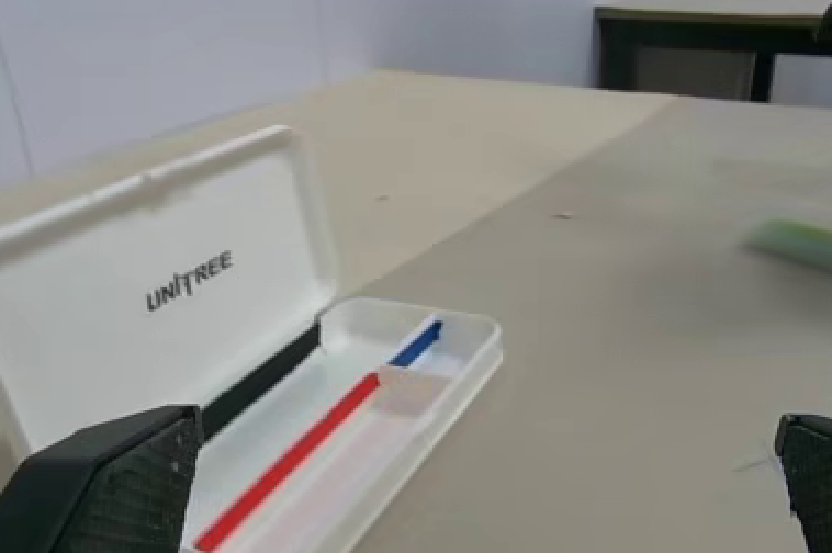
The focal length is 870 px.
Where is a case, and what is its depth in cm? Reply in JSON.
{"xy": [181, 284], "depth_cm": 30.2}
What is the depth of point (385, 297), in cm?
46.2
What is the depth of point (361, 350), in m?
0.40
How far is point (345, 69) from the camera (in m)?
0.92
